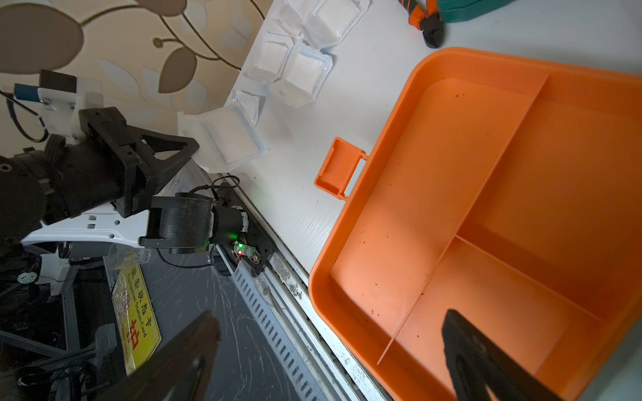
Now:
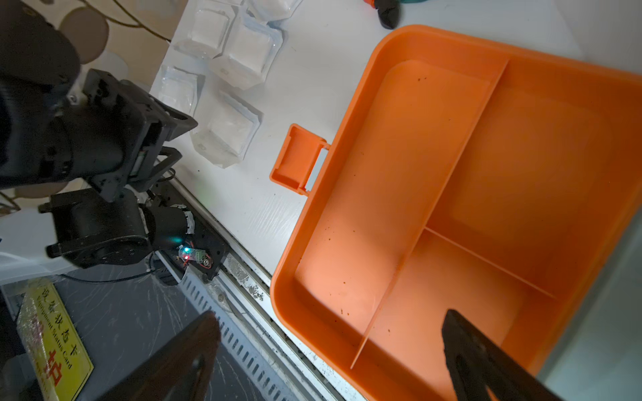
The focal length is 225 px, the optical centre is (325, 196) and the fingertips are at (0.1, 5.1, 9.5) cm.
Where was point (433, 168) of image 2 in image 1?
[468, 180]
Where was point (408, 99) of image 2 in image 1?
[449, 114]
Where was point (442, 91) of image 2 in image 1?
[483, 106]
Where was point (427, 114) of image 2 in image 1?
[467, 128]
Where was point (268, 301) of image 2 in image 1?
[305, 300]
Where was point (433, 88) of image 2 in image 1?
[471, 103]
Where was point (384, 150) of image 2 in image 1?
[422, 161]
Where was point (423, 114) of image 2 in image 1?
[462, 128]
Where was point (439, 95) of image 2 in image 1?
[480, 110]
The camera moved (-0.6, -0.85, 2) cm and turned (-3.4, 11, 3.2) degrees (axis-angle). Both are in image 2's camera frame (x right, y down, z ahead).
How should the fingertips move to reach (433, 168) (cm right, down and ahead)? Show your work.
Match in image 1: (468, 180)
Lens distortion: small
With the camera's turn undone = (468, 180) rotated by (3.4, -11, -3.2) degrees = (413, 162)
Disparity in x = 413 - 433 = -20 px
Pixels from centre = 413 - 325 = 88 px
Depth = (focal length · move right - pixels from centre · move ahead) / disparity = (225 · (-0.6) - 88 · 2) / (-20) = (-135 - 176) / (-20) = -311 / (-20) = 15.6 cm
Right of the camera ≈ 7.4 cm
Down from the camera ≈ -1.8 cm
Offset = (right, down, depth) - fingertips = (7.4, -1.8, 15.6) - (0.1, 5.1, 9.5) = (7.3, -6.9, 6.1) cm
Would the fingertips close on that exact spot? no
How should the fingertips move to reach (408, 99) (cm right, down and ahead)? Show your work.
Match in image 1: (449, 114)
Lens distortion: small
With the camera's turn undone = (449, 114) rotated by (3.4, -11, -3.2) degrees = (395, 100)
Disparity in x = 395 - 408 = -13 px
Pixels from centre = 395 - 325 = 70 px
Depth = (focal length · move right - pixels from centre · move ahead) / disparity = (225 · (-0.6) - 70 · 2) / (-13) = (-135 - 140) / (-13) = -275 / (-13) = 21.2 cm
Right of the camera ≈ 7.8 cm
Down from the camera ≈ -8.6 cm
Offset = (right, down, depth) - fingertips = (7.8, -8.6, 21.2) - (0.1, 5.1, 9.5) = (7.7, -13.7, 11.7) cm
Would the fingertips close on that exact spot? no
